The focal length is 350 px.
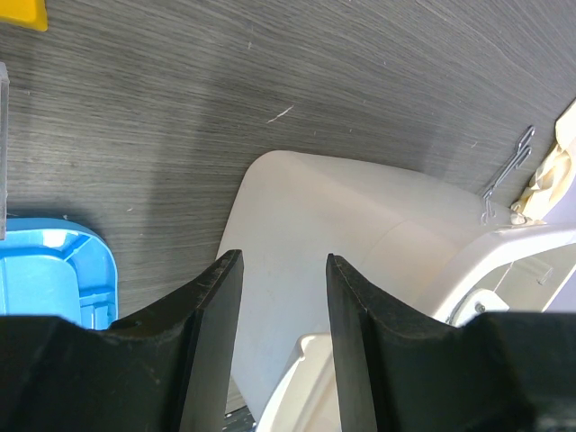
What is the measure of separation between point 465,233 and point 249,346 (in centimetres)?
15.7

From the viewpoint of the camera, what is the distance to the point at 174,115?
0.220 metres

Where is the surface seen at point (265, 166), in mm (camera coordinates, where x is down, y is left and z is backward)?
(-37, 17, -261)

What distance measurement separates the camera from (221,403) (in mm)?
104

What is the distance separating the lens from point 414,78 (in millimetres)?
339

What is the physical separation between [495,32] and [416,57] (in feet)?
0.435

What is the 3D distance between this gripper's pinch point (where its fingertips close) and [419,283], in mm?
61

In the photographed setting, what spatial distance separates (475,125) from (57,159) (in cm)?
46.7

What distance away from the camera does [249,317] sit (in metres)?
0.245

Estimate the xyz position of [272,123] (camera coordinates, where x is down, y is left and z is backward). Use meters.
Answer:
(-0.071, 0.012, -0.267)

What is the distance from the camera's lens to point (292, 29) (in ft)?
0.780

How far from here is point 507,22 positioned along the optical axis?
0.385 m

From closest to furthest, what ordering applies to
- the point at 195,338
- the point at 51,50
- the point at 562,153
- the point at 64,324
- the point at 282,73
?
1. the point at 64,324
2. the point at 195,338
3. the point at 51,50
4. the point at 282,73
5. the point at 562,153

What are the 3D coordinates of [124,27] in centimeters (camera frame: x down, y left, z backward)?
(-9.9, 8.5, -18.2)

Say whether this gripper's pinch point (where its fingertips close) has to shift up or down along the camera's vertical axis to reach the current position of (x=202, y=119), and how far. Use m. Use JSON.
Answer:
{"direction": "up", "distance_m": 0.081}

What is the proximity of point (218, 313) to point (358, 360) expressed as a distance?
0.126ft

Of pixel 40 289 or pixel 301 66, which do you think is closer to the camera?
pixel 40 289

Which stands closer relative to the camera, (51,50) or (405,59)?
(51,50)

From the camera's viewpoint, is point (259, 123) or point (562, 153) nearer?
point (259, 123)

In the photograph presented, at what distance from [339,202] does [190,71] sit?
120 millimetres

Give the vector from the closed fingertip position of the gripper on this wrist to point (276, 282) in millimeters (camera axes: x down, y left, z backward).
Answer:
(25, 5, -78)

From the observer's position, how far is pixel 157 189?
0.779ft

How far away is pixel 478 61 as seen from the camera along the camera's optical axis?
390 millimetres

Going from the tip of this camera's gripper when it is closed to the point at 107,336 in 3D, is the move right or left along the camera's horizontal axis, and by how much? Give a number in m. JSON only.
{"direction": "left", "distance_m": 0.019}

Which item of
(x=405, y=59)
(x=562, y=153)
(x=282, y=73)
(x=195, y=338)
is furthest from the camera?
(x=562, y=153)

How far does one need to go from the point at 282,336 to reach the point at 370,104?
0.217 metres

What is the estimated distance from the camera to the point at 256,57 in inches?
9.14
